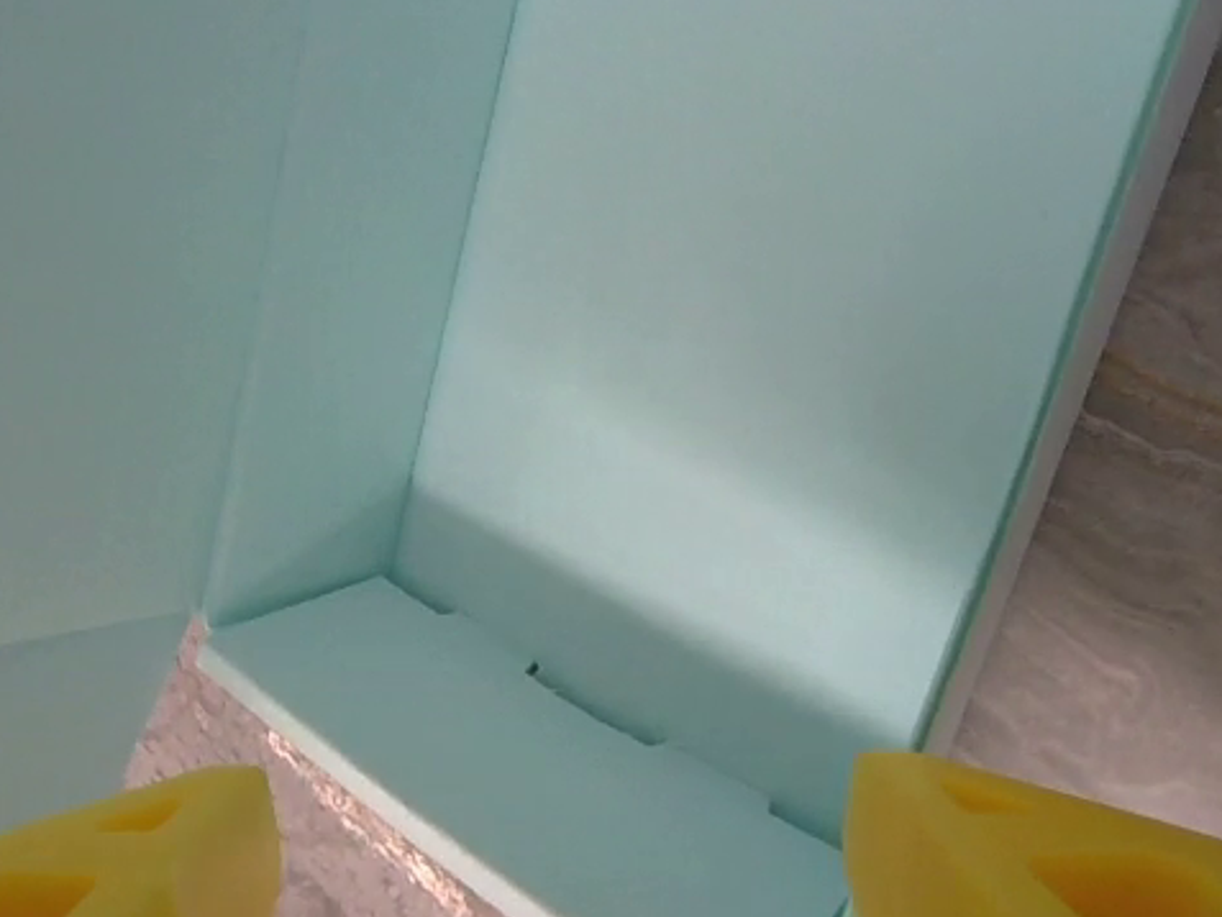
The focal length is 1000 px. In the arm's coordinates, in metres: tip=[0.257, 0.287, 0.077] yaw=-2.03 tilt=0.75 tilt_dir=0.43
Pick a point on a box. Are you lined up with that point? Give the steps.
Box: at (526, 265)
Going straight down, the gripper lands at: (807, 670)
Error right in the image ≈ -0.044 m
Error up in the image ≈ 0.062 m
Image right, in the arm's axes = (cos(yaw), sin(yaw)) = (cos(-2.03), sin(-2.03)) = (-0.443, -0.896)
Image up, in the arm's axes = (-sin(yaw), cos(yaw)) = (0.896, -0.443)
Move = error right * image right + error up * image up = -0.044 * (-0.443, -0.896) + 0.062 * (0.896, -0.443) = (0.075, 0.012) m
Goal = tip + move = (0.257, 0.287) + (0.075, 0.012) = (0.332, 0.299) m
Length of the move = sqrt(0.075^2 + 0.012^2) = 0.076 m
Lined up (within 0.02 m)? 0.076 >= 0.02, so no
